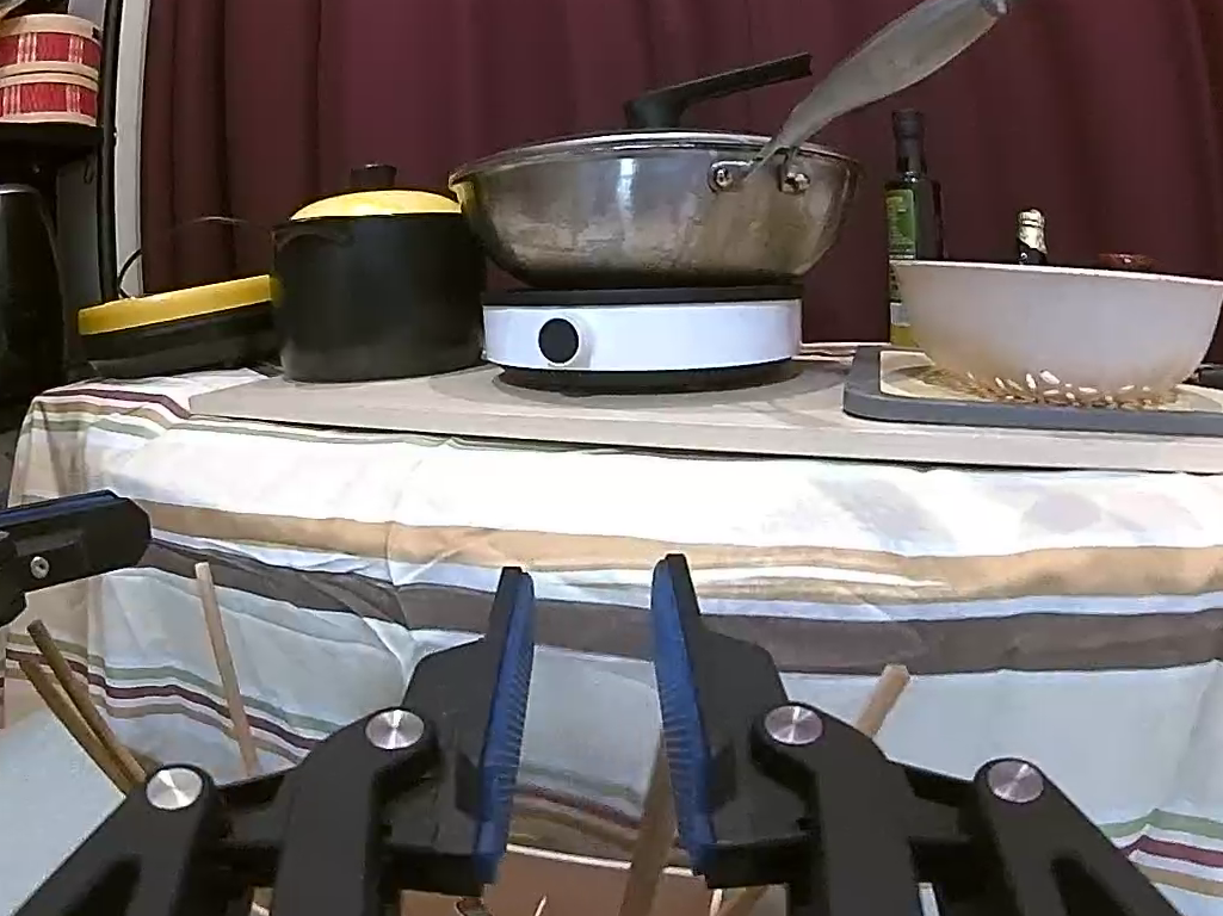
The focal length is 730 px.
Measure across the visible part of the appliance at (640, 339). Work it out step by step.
Physical span ~ 23.7 cm
Opposite edges: (485, 342), (801, 336)
Span in pixels = sqrt((801 - 485)**2 + (342 - 336)**2) = 316 px
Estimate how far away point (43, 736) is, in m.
0.444
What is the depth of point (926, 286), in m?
0.405
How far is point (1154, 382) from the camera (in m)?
0.328
